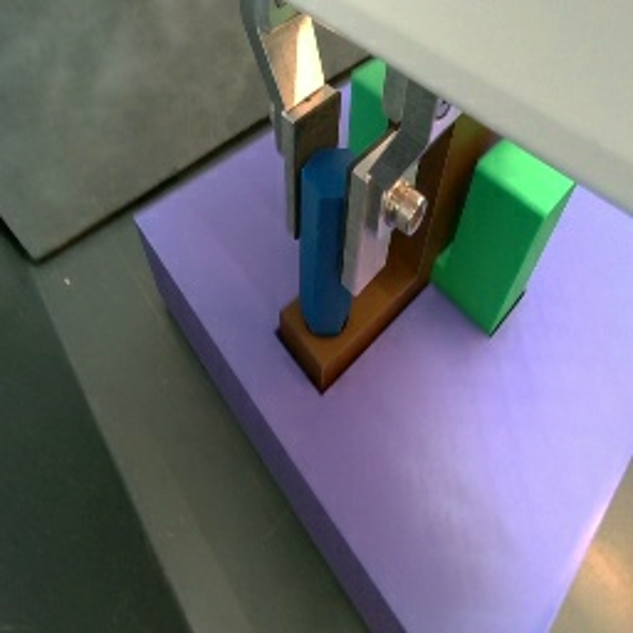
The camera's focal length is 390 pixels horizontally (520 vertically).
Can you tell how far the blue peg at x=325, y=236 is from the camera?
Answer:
approx. 13.7 cm
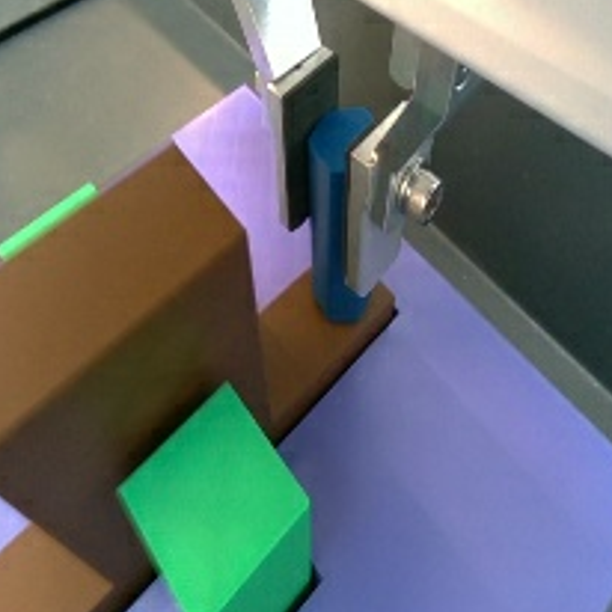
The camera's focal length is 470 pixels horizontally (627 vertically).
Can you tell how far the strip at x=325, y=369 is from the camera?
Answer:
approx. 16.4 cm
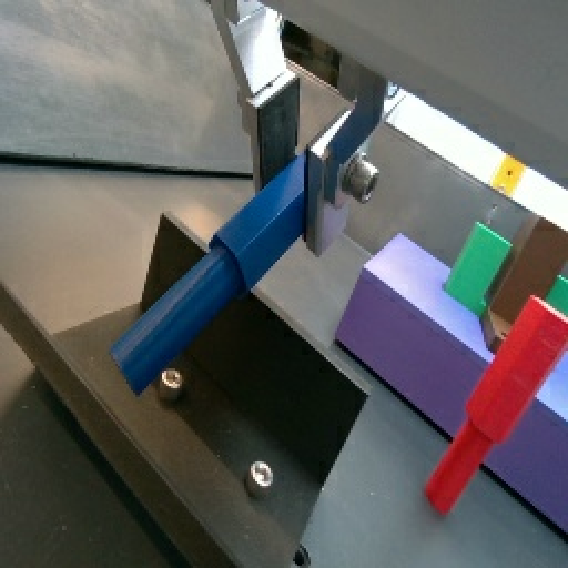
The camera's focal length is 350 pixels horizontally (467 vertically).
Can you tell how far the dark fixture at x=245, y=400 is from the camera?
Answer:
approx. 16.7 cm
